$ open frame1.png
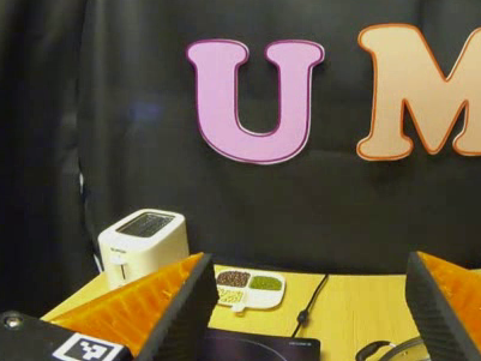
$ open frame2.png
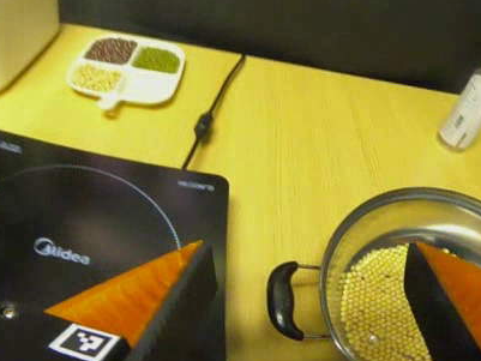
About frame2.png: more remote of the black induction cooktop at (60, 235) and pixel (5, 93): pixel (5, 93)
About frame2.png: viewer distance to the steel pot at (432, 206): 35 cm
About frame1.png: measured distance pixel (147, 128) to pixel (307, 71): 42 cm
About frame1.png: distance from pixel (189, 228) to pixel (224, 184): 17 cm
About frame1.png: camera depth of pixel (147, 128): 92 cm
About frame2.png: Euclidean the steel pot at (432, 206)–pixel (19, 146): 42 cm
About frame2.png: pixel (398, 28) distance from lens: 53 cm
